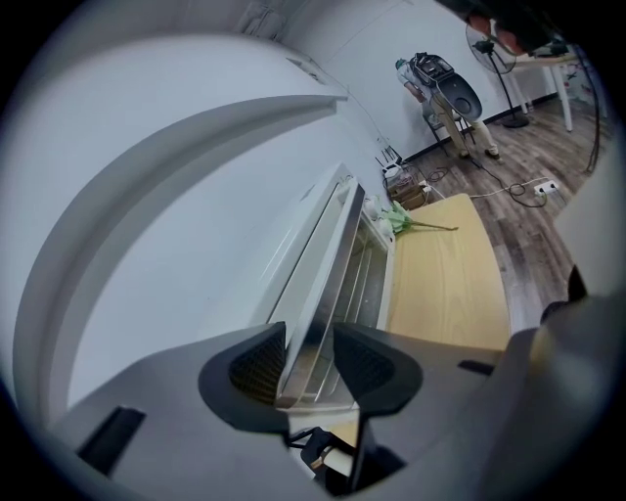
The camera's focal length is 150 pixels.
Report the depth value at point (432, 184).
Looks like 143.8 cm.

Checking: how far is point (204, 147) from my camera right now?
Around 48.7 cm.

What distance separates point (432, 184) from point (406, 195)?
Somewhere around 45.7 cm.

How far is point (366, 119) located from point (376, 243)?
That's roughly 277.5 cm.

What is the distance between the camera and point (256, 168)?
I'd say 63.4 cm.

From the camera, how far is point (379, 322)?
Roughly 26.7 cm.

